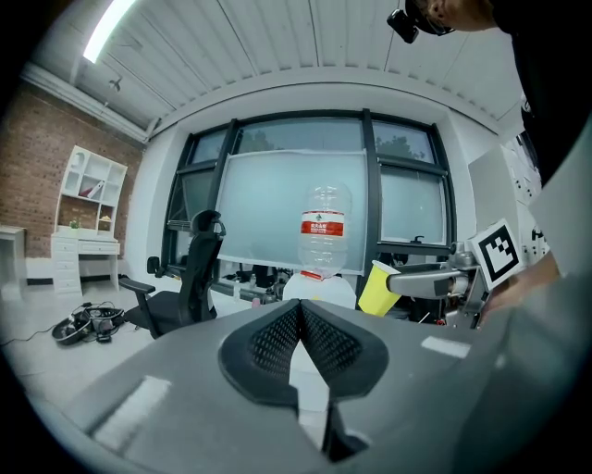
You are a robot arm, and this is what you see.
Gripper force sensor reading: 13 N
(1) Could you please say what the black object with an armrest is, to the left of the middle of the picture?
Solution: It is an office chair.
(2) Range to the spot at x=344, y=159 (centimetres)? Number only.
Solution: 122.4
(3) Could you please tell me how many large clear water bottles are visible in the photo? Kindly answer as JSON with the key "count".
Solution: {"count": 1}
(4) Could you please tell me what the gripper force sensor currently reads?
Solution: It reads 13 N.
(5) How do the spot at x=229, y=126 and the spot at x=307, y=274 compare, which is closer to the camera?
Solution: spot at x=307, y=274
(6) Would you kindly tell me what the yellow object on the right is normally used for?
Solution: It is a cup, normally used for holding drinks.
